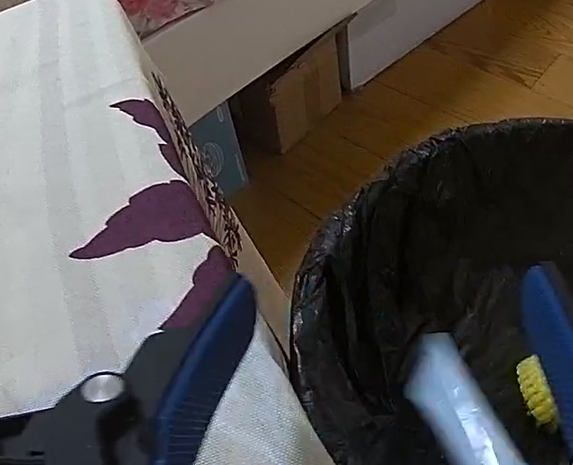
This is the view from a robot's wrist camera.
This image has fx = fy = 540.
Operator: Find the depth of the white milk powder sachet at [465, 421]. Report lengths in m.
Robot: It's 0.263 metres away.
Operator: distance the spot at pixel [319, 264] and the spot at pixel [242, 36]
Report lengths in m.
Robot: Roughly 0.629 metres in a straight line.
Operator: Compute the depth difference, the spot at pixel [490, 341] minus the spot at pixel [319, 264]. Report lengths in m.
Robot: That's about 0.071 metres.
